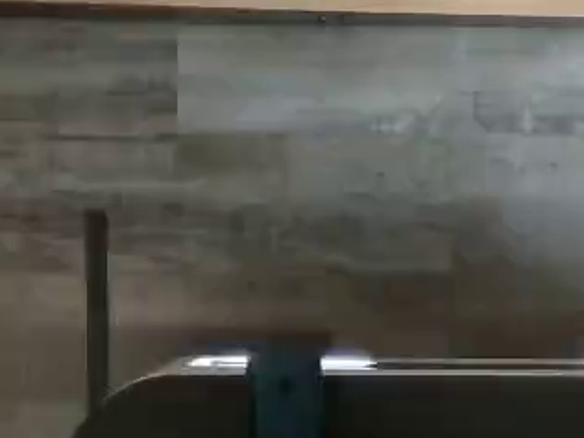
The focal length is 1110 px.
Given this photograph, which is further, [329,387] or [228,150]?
[228,150]

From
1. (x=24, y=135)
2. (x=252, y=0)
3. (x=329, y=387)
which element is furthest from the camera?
(x=24, y=135)

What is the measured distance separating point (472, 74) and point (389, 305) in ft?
0.711

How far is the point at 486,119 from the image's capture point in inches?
38.06

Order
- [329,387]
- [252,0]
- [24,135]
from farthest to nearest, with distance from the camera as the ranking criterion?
[24,135]
[252,0]
[329,387]

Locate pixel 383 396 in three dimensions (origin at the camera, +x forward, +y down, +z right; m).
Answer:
(0.645, 0.103, 0.053)

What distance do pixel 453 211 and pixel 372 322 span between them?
4.78 inches

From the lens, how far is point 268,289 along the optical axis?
0.991 meters

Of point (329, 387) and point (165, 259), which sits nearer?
point (329, 387)

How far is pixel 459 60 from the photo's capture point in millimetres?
971

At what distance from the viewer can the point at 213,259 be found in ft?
3.273

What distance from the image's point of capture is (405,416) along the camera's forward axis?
643 millimetres

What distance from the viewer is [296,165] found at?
0.989 m

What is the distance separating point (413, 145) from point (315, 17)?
14.3 cm

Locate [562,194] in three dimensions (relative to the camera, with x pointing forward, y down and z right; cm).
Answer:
(95.7, -2.1, 23.7)

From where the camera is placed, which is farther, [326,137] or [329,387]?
[326,137]

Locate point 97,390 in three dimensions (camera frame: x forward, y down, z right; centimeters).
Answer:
(101.2, 15.2, -17.1)

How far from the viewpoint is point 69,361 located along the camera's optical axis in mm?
1014

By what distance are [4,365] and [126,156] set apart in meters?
0.214

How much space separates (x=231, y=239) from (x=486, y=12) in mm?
298

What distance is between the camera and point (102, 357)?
3.317 feet

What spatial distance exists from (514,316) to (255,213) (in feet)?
0.807

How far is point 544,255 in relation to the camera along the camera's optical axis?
95.9cm
